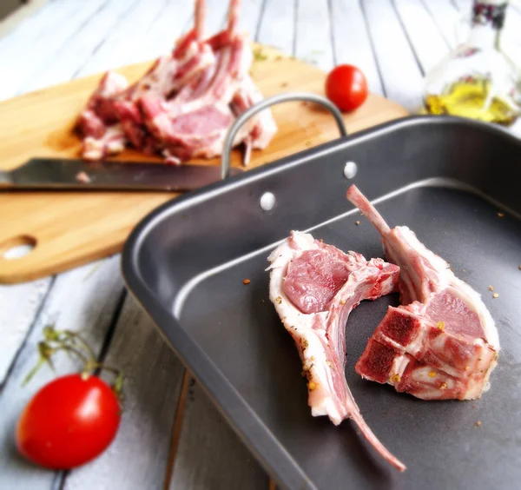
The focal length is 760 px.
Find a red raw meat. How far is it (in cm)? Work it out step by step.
Location: (324, 316)
Opposite edges: (310, 235), (392, 464)
Size in the image = sqrt((392 - 310)^2 + (464 - 235)^2) = 243 px
Physical size ≈ 12.4 cm
Depth = focal length * physical size / size in the image = 760 * 12.4 / 243 = 38.8 cm
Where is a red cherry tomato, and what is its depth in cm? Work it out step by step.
Location: (69, 422)
Opposite edges: (20, 452), (114, 393)
Size in the image = sqrt((114 - 20)^2 + (452 - 393)^2) = 111 px
Physical size ≈ 4.9 cm
Depth = focal length * physical size / size in the image = 760 * 4.9 / 111 = 33.5 cm
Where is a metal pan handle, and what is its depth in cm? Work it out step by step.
Location: (268, 104)
Opposite edges: (224, 142), (326, 99)
Size in the image = sqrt((326 - 224)^2 + (142 - 99)^2) = 111 px
Physical size ≈ 6.6 cm
Depth = focal length * physical size / size in the image = 760 * 6.6 / 111 = 45.2 cm
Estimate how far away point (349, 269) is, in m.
0.395
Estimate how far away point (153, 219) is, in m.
0.390
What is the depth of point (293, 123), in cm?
56.7
